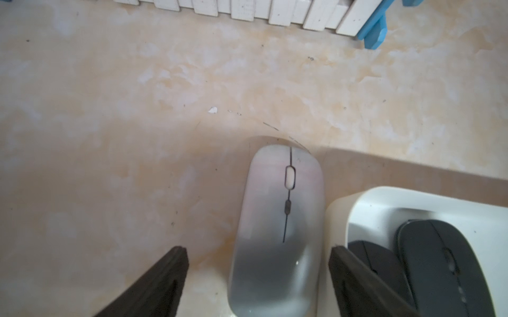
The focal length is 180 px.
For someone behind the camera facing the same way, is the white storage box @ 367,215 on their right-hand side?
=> yes
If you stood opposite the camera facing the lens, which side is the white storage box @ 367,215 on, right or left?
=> left
